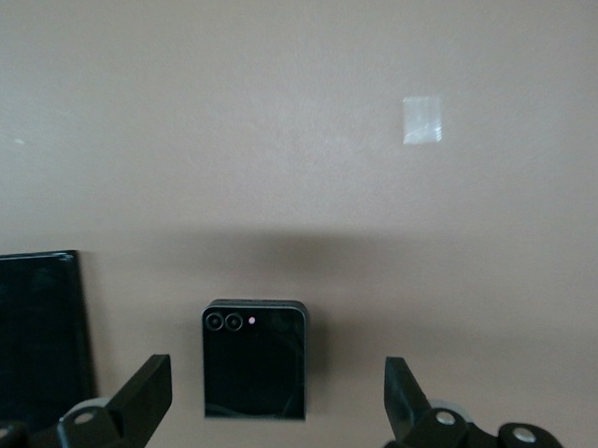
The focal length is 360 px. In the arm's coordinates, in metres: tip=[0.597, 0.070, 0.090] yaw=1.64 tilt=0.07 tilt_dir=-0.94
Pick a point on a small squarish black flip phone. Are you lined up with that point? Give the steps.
Small squarish black flip phone: at (254, 359)
Going straight down, the gripper lands at: (293, 306)
Offset right in the image ≈ -0.027 m
Offset up in the image ≈ -0.035 m
Image right, in the arm's axes = (cos(yaw), sin(yaw)) = (cos(1.64), sin(1.64)) = (-0.069, 0.998)
Image up, in the arm's axes = (-sin(yaw), cos(yaw)) = (-0.998, -0.069)
Move = offset right × image right + offset up × image up = -0.027 × (-0.069, 0.998) + (-0.035) × (-0.998, -0.069) = (0.037, -0.025) m
Target = tip + move = (0.597, 0.070) + (0.037, -0.025) = (0.634, 0.045) m
Distance to move = √(0.037² + (-0.025)²) = 0.045 m
Lined up (within 0.02 m)? 0.045 ≥ 0.02, so no
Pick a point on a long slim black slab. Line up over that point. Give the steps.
Long slim black slab: at (39, 336)
Going straight down, the gripper lands at: (293, 306)
Offset right in the image ≈ -0.187 m
Offset up in the image ≈ -0.025 m
Image right, in the arm's axes = (cos(yaw), sin(yaw)) = (cos(1.64), sin(1.64)) = (-0.069, 0.998)
Image up, in the arm's axes = (-sin(yaw), cos(yaw)) = (-0.998, -0.069)
Move = offset right × image right + offset up × image up = -0.187 × (-0.069, 0.998) + (-0.025) × (-0.998, -0.069) = (0.038, -0.185) m
Target = tip + move = (0.597, 0.070) + (0.038, -0.185) = (0.635, -0.115) m
Distance to move = √(0.038² + (-0.185)²) = 0.189 m
Lined up before moving (within 0.02 m)? 0.189 ≥ 0.02, so no
